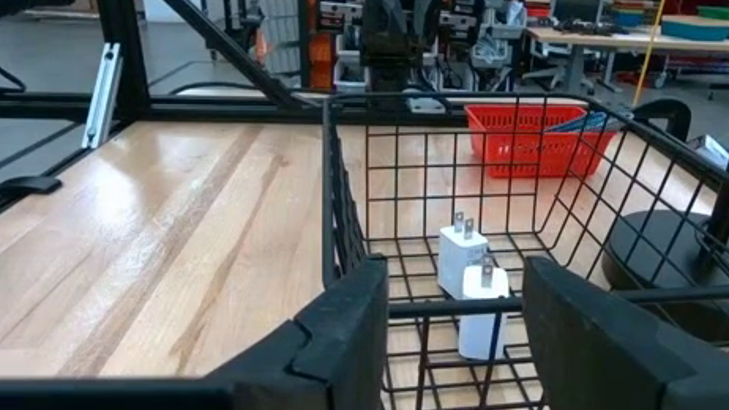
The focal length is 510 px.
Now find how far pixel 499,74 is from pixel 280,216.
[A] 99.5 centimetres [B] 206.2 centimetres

[B] 206.2 centimetres

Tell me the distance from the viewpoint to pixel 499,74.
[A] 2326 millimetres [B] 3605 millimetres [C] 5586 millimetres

[A] 2326 millimetres

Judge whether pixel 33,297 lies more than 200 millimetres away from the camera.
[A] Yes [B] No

[A] Yes

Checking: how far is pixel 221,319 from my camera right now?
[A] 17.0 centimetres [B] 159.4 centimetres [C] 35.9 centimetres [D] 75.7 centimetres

[C] 35.9 centimetres

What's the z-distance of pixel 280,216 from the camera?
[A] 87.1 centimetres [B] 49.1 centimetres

[B] 49.1 centimetres

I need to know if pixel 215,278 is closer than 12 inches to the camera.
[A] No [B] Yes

[A] No

